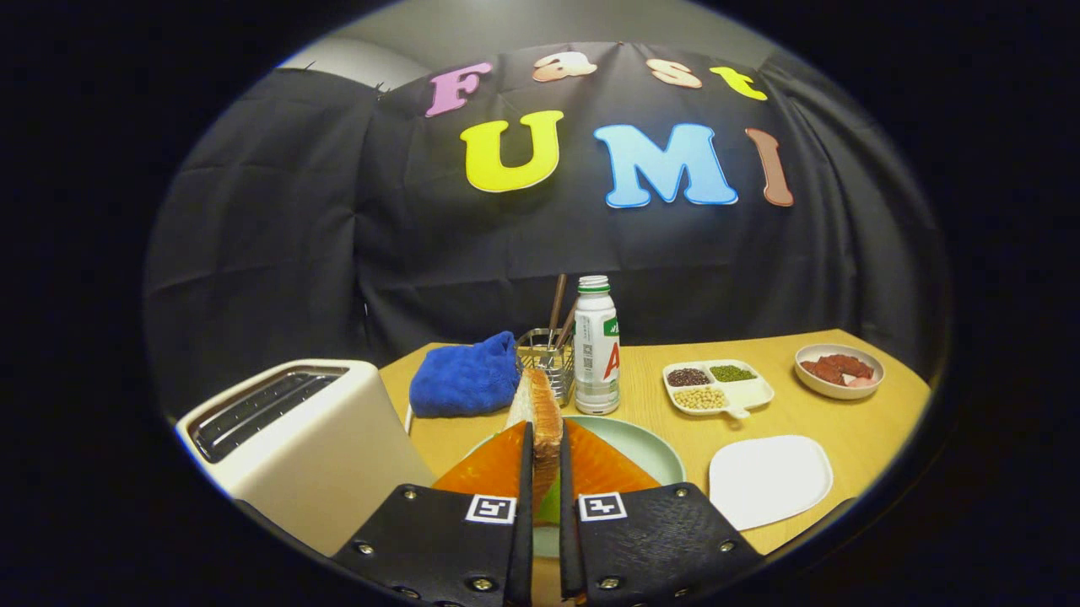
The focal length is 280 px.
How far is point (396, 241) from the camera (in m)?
0.785
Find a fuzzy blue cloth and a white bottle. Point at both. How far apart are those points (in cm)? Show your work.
Fuzzy blue cloth: at (467, 378), depth ≈ 37.4 cm
White bottle: at (594, 317), depth ≈ 32.5 cm
Offset across the image ≈ 19.7 cm
Depth offset = 37.4 − 32.5 = 4.9 cm
Straight-line distance = √(offset across the image² + depth offset²) = √(19.7² + 4.9²) = 20.3 cm
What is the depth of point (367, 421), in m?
0.131
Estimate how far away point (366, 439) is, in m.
0.125
